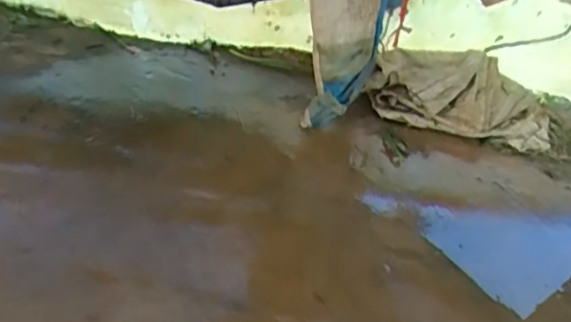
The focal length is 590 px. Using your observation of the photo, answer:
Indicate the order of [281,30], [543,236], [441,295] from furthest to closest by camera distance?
[281,30], [543,236], [441,295]

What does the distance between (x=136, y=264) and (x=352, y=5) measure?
0.63 meters

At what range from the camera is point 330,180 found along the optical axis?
1263 millimetres

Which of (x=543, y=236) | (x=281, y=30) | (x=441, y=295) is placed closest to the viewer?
(x=441, y=295)

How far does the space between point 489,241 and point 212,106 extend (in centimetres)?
65.2

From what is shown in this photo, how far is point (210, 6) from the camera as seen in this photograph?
1270mm

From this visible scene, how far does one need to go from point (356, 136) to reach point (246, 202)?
27.5 cm

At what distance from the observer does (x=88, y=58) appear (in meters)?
1.34

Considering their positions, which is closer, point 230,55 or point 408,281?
point 408,281

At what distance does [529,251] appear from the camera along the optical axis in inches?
47.61

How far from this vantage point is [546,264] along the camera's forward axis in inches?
47.26

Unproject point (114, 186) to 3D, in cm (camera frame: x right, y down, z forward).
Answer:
(-40.9, 6.0, 141.3)

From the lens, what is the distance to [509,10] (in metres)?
1.24

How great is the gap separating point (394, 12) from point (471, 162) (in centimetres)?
34.8

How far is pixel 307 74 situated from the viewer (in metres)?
1.34

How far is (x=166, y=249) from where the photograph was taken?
3.364 ft

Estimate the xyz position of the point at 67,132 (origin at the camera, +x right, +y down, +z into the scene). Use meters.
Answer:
(-0.457, -0.060, 1.239)

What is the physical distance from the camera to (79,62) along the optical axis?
4.393 ft

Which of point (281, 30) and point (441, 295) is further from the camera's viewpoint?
point (281, 30)

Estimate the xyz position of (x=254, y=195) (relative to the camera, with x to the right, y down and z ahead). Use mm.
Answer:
(-68, 76, 1280)

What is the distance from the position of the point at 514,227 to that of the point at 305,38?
2.059 ft

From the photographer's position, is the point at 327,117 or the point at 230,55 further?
the point at 230,55

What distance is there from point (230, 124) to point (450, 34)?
523mm
